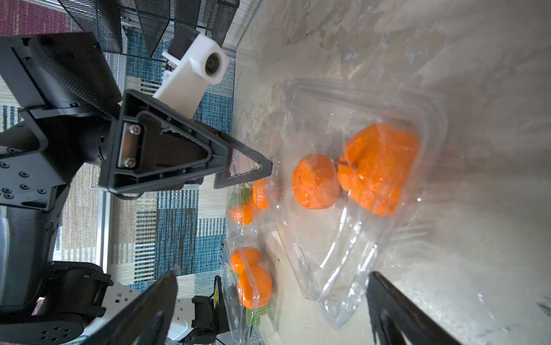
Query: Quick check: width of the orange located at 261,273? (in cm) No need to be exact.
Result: 6 centimetres.
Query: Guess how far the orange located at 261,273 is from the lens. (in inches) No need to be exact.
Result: 14 inches.
